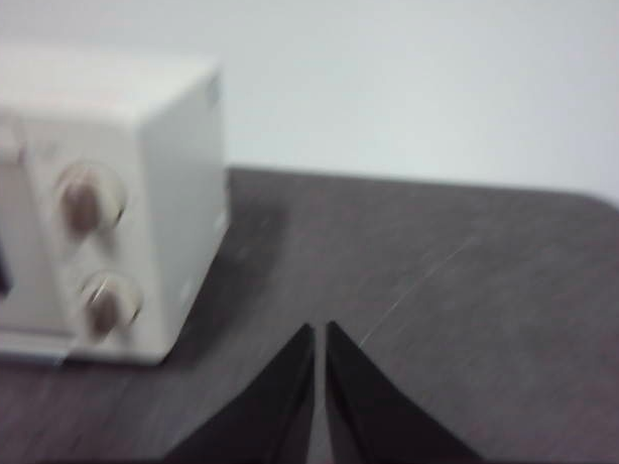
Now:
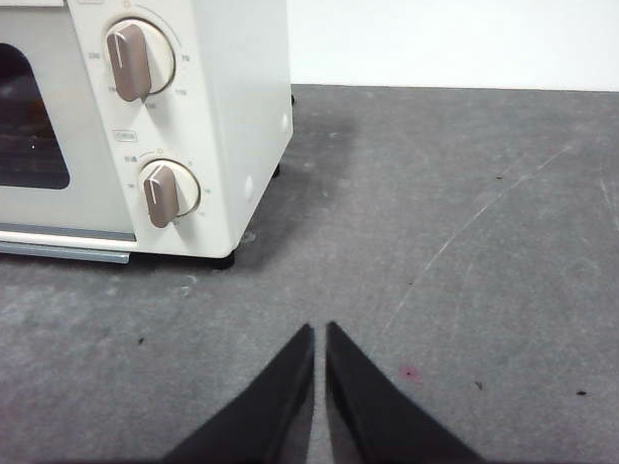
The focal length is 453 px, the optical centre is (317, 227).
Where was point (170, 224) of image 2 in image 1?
[110, 332]
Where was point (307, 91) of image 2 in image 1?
[241, 174]
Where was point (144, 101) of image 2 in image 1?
[94, 226]
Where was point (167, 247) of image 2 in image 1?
[104, 350]
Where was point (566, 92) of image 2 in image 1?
[469, 185]
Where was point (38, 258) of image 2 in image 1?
out of view
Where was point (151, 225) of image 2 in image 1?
[90, 331]
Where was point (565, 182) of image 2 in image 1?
[465, 274]
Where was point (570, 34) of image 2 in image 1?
[470, 139]
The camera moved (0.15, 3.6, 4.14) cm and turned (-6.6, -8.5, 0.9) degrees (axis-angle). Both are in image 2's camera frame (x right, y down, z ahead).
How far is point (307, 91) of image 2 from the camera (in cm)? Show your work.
Match in image 1: (241, 174)
Lens distortion: small
Corrected for the turn = (241, 174) rotated by (6.6, 8.5, -0.9) degrees = (307, 122)
Parallax in y = 122 - 91 = 31 px
Pixels from centre = 122 - 227 = -105 px
Depth = (focal length × move down - pixels from centre × move ahead) / parallax = (453 × 3.6 - (-105) × 4.14) / 31 = (1630.8 - (-434.7)) / 31 = 2065.5 / 31 = 66.6 cm
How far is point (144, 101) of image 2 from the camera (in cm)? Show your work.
Match in image 1: (94, 226)
Lens distortion: small
Corrected for the turn = (94, 226) rotated by (6.6, 8.5, -0.9) degrees = (171, 178)
Parallax in y = 178 - 101 = 77 px
Pixels from centre = 178 - 227 = -49 px
Depth = (focal length × move down - pixels from centre × move ahead) / parallax = (453 × 3.6 - (-49) × 4.14) / 77 = (1630.8 - (-202.86)) / 77 = 1833.66 / 77 = 23.8 cm
